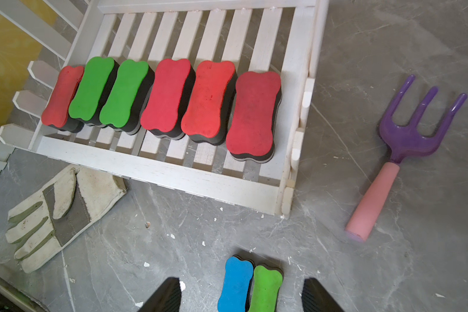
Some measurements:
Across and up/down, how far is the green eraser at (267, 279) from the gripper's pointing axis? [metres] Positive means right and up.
0.038, -0.137
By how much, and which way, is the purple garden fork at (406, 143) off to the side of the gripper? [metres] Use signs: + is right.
0.221
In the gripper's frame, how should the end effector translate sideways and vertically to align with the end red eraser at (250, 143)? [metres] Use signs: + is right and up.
0.009, 0.039
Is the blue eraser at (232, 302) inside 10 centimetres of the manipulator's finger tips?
no
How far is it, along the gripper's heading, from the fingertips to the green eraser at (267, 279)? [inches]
4.3
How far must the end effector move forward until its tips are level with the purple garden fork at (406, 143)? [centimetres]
19.1
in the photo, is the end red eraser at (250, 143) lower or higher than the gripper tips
higher
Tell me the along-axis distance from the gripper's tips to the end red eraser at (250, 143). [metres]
0.090
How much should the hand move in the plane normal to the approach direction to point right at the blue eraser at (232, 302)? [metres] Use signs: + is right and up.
-0.008, -0.167
